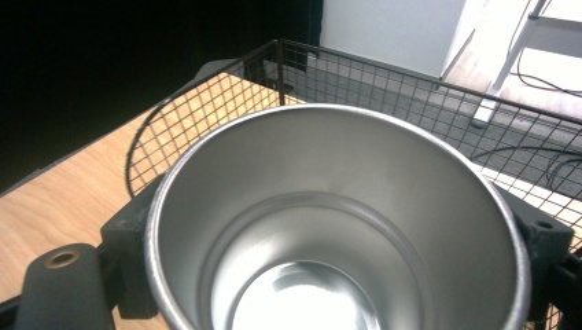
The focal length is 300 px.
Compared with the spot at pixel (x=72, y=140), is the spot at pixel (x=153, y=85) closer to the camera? No
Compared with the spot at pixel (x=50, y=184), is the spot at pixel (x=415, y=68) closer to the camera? No
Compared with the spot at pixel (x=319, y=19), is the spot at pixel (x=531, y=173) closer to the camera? Yes
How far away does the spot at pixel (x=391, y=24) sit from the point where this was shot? About 1.58 m
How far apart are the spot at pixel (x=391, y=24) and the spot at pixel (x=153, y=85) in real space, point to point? About 1.24 m
